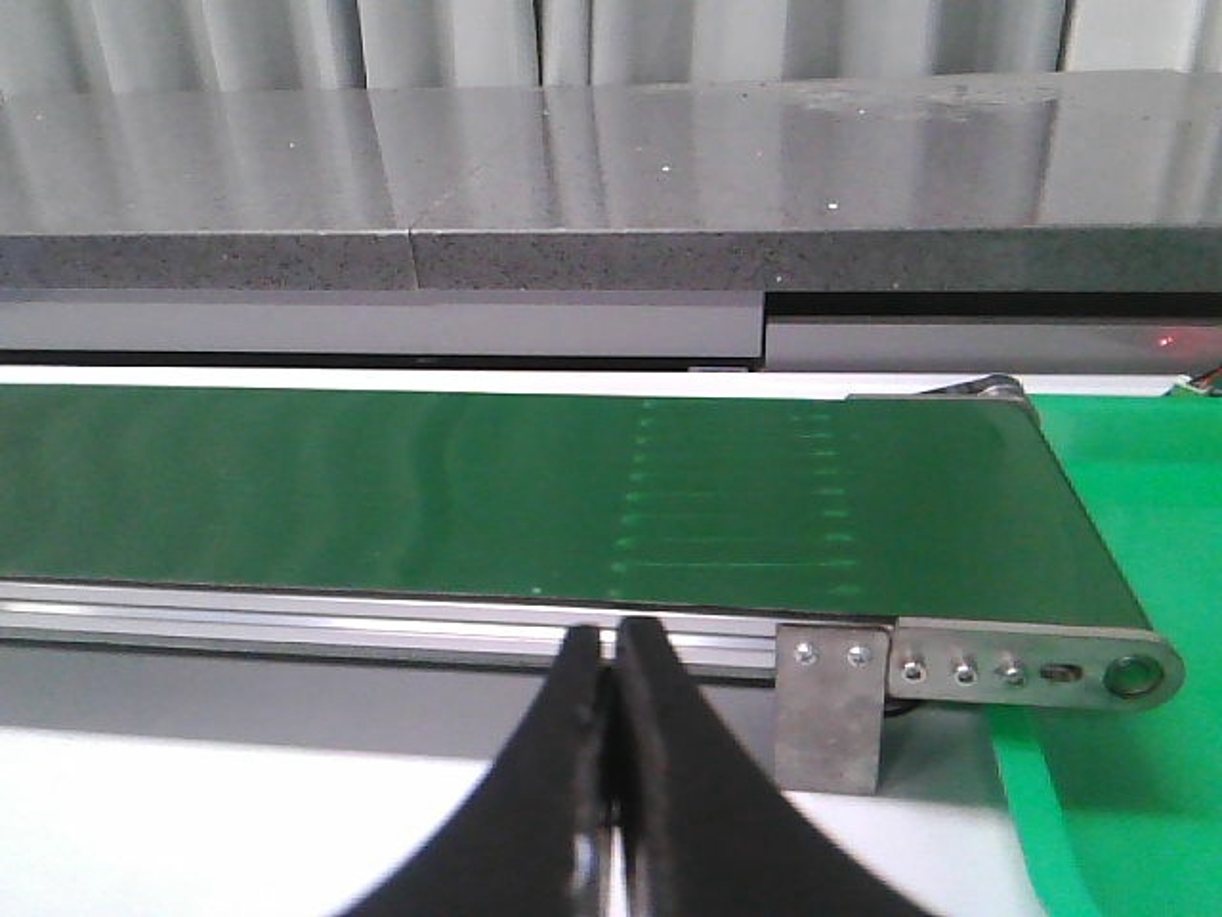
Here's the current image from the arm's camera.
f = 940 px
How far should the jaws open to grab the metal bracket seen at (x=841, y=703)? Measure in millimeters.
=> About 33 millimeters
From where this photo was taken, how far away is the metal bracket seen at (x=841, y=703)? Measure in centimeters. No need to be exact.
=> About 30 centimeters
